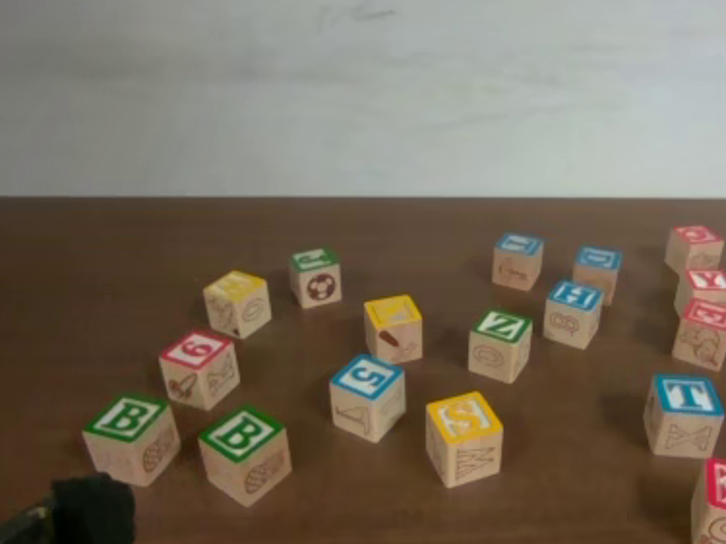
(1) From where the camera stands, is the spot at pixel [20, 130] or the spot at pixel [223, 384] closer?
Solution: The spot at pixel [223, 384].
(2) If I'm looking through this camera, how far away is the spot at pixel [215, 10] (mm)?
Solution: 560 millimetres.
(3) Estimate how far from the lens the spot at pixel [91, 45] is. I need it in mm.
Solution: 587 millimetres.
(4) Roughly how far is the spot at pixel [134, 204] from the spot at pixel [577, 126] in the actual scene (mm)?
Solution: 431 millimetres.
